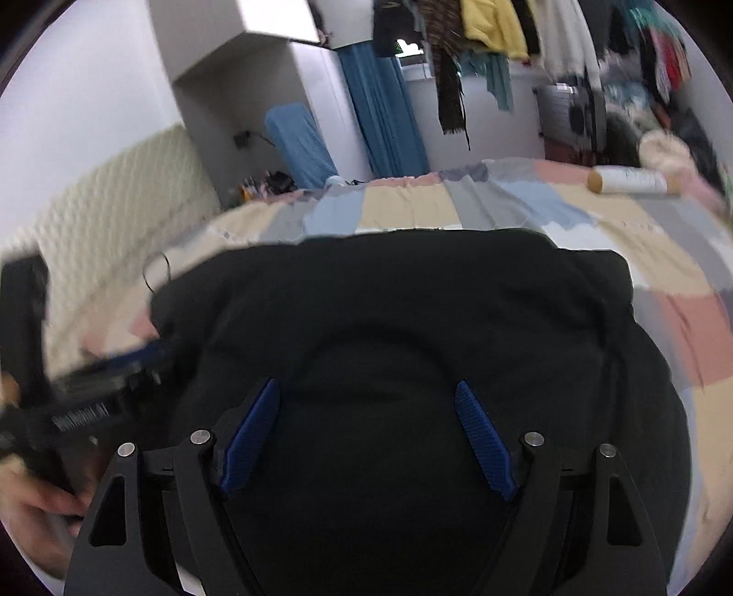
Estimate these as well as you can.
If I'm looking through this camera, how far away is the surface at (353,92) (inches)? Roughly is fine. 59 inches
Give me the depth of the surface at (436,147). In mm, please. 1773 millimetres
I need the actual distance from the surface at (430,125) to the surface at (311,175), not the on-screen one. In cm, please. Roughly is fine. 120 centimetres
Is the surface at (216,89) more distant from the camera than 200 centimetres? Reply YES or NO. NO
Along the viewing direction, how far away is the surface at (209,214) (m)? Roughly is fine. 1.01 metres
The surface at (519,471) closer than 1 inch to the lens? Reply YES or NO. NO
